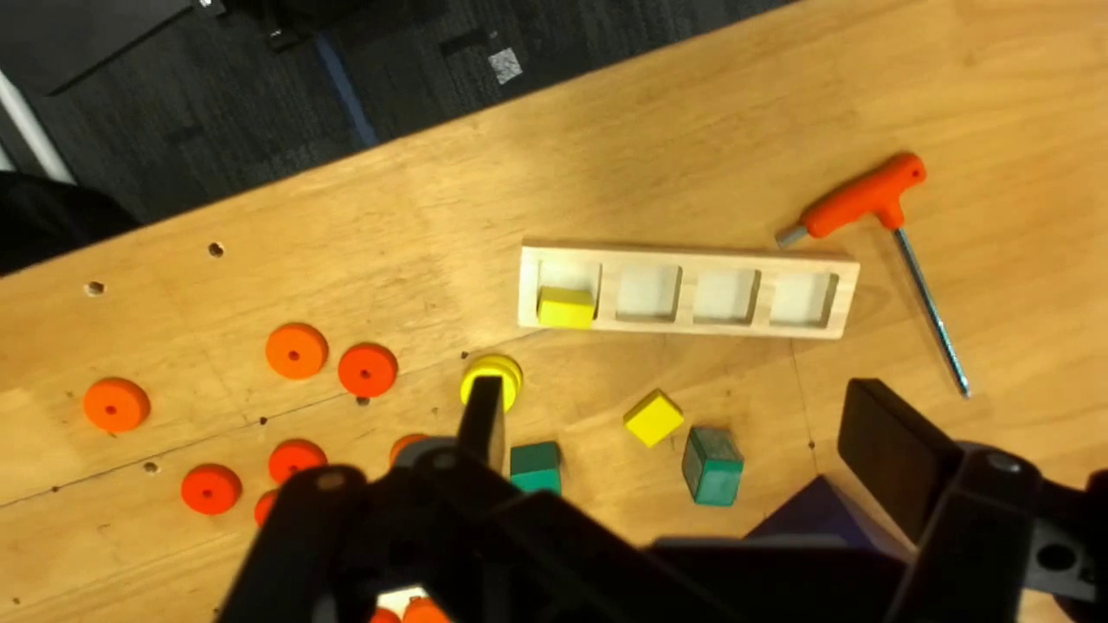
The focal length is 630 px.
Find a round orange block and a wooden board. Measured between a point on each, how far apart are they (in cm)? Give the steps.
Round orange block: at (117, 403), depth ~ 41.4 cm
Wooden board: at (779, 310), depth ~ 42.1 cm
Difference in the image plane ~ 43.8 cm
Depth difference = 42.1 - 41.4 = 0.7 cm
Distance = sqrt(difference in the image plane**2 + depth difference**2) = sqrt(43.8**2 + 0.7**2) = 43.8 cm
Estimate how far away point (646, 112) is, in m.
0.37
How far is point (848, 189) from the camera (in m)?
0.39
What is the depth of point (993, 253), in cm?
41.5
